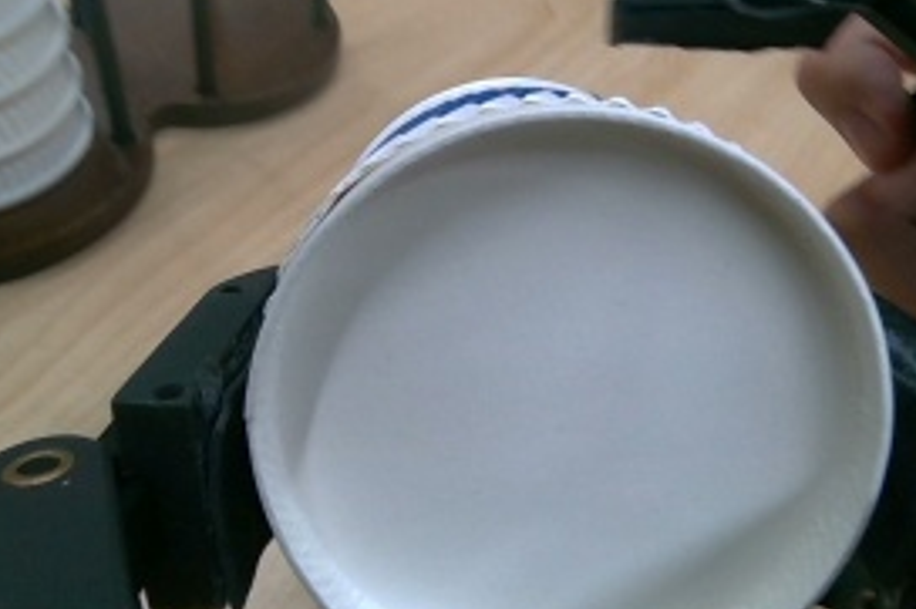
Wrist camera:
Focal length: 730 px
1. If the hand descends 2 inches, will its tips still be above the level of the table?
Yes.
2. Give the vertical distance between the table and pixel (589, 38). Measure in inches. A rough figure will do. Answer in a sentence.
Measured up from the table, pixel (589, 38) is at 0 inches.
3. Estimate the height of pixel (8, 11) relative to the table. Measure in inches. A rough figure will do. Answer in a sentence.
Relative to the table, the height of pixel (8, 11) is 3 inches.
